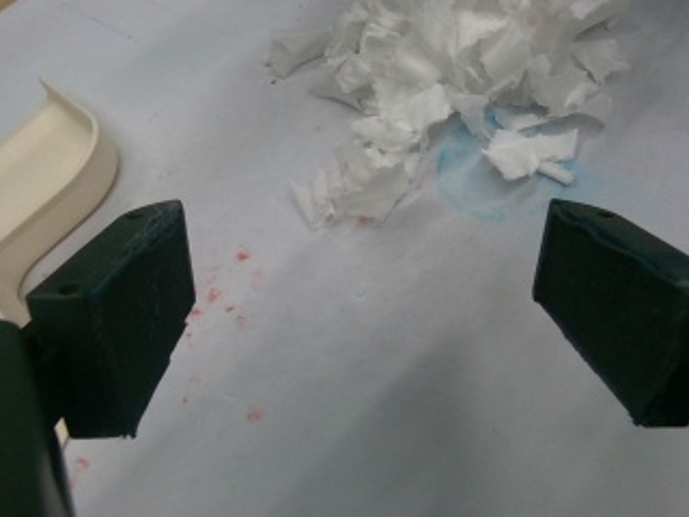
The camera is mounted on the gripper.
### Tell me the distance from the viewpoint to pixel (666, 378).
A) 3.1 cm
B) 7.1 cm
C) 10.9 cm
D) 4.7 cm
B

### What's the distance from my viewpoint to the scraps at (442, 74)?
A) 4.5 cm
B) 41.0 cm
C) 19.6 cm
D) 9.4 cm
C

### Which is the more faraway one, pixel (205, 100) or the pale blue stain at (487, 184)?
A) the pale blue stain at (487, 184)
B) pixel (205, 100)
B

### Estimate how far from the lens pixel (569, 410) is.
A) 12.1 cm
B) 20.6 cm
A

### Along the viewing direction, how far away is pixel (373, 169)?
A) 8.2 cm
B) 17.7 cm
B

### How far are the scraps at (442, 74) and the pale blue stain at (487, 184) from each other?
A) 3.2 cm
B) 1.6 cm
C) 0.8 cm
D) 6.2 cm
D

